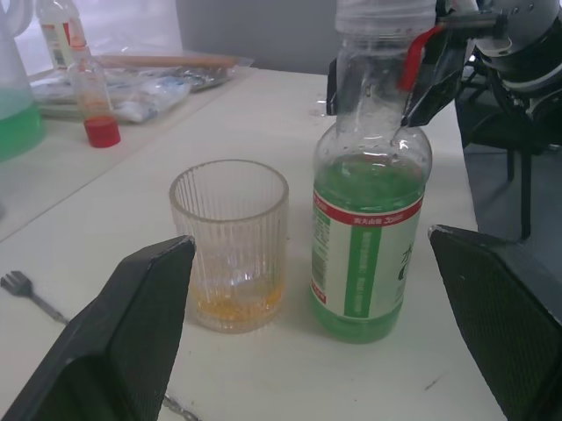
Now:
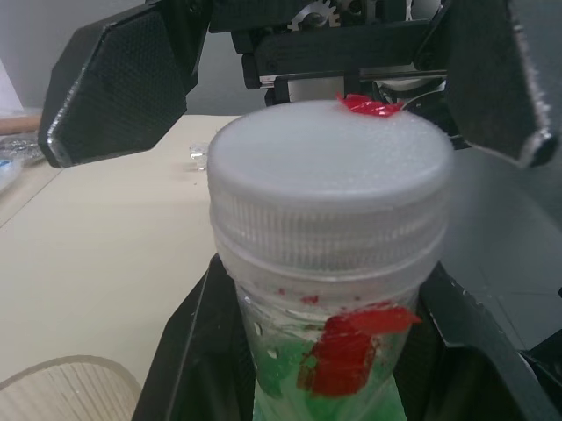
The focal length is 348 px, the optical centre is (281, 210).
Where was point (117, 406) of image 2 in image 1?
[266, 195]
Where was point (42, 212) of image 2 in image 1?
[200, 123]
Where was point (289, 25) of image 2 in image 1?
out of view
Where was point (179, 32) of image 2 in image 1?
out of view
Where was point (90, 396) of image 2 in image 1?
[250, 189]
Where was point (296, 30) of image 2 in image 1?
out of view
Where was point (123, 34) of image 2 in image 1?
out of view
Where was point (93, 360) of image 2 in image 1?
[257, 167]
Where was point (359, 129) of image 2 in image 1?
out of view
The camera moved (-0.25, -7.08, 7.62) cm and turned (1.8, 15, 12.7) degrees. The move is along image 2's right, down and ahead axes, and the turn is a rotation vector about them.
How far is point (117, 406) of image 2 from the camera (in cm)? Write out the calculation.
Match in image 1: (266, 195)
Lens distortion: small
Corrected for the turn = (266, 195) rotated by (-1.8, -15, -12.7) degrees = (170, 220)
Shift in y = 220 - 406 = -186 px
Pixels from centre = 220 - 210 = 10 px
Depth = (focal length * move down - pixels from centre * move ahead) / shift = (348 * (-7.08) - 10 * 7.62) / (-186) = (-2463.84 - 76.2) / (-186) = -2540.04 / (-186) = 13.7 cm
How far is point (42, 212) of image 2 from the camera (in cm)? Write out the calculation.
Match in image 1: (200, 123)
Lens distortion: small
Corrected for the turn = (200, 123) rotated by (-1.8, -15, -12.7) degrees = (78, 158)
Shift in y = 158 - 212 = -54 px
Pixels from centre = 158 - 210 = -52 px
Depth = (focal length * move down - pixels from centre * move ahead) / shift = (348 * (-7.08) - (-52) * 7.62) / (-54) = (-2463.84 - (-396.24)) / (-54) = -2067.6 / (-54) = 38.3 cm
